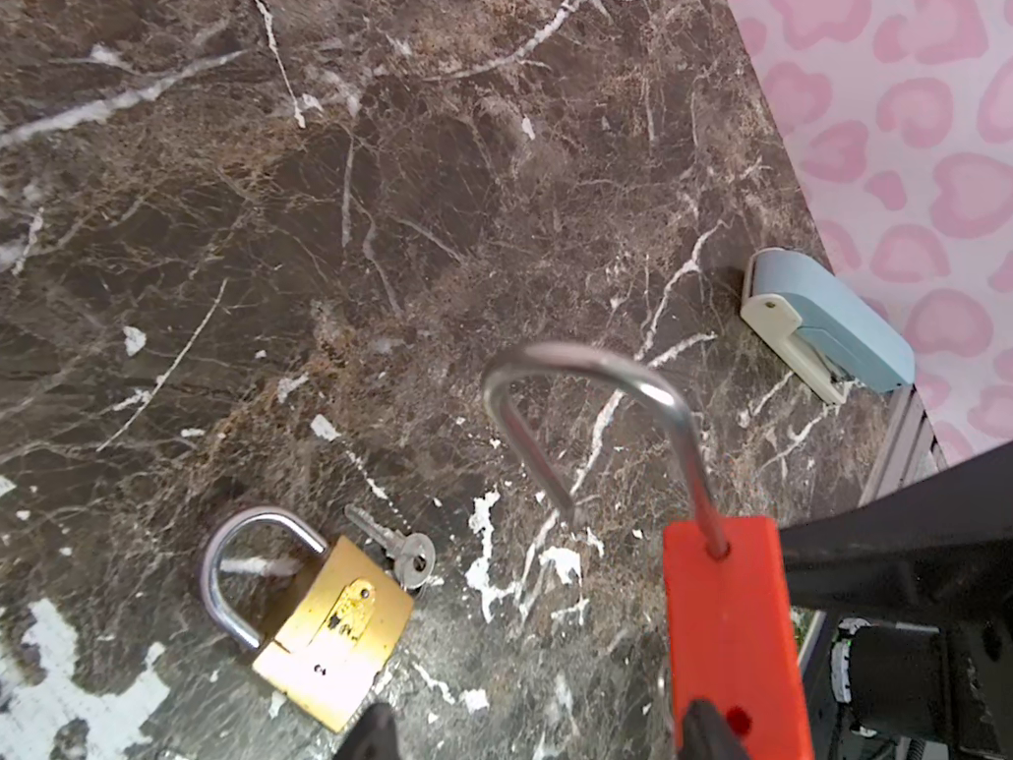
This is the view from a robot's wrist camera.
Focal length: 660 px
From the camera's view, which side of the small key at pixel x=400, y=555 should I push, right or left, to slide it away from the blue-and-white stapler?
right

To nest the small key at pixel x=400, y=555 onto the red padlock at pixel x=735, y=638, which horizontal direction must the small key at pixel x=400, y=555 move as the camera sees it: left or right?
right

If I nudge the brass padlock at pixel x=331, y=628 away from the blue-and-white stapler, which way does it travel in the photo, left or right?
left

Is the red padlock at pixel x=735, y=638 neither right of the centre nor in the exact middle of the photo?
no

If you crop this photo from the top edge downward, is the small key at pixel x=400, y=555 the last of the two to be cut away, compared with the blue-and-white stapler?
yes

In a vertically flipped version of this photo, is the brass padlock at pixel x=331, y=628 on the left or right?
left

